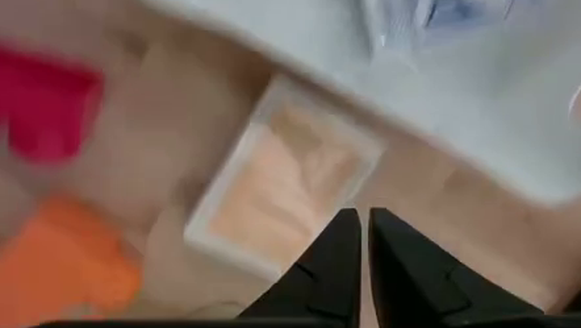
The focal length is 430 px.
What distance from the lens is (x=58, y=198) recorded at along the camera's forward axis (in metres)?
0.21

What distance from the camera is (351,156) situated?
0.697ft

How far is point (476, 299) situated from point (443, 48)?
0.603 ft

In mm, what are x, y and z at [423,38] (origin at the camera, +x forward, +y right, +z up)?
(193, 62, 58)

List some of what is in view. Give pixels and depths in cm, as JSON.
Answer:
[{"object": "flat card", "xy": [288, 182], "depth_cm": 21.3}, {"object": "white tray", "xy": [309, 30], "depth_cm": 20.4}]

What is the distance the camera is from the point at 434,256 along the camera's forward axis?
0.07 meters

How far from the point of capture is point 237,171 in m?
0.21

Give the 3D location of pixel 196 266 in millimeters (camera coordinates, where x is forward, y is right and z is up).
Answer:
(241, -51, -56)

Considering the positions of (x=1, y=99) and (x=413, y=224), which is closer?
(x=1, y=99)

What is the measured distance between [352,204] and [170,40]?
12.8 centimetres

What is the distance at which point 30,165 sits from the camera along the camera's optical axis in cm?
21.1

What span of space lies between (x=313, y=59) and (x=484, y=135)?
0.10 m

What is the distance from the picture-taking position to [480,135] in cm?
21.9

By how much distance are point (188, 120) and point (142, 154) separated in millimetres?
28

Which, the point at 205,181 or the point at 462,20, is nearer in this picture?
the point at 462,20

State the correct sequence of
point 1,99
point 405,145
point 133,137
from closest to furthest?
point 1,99 → point 133,137 → point 405,145

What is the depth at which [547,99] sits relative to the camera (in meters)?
0.19

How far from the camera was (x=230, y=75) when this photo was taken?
209mm
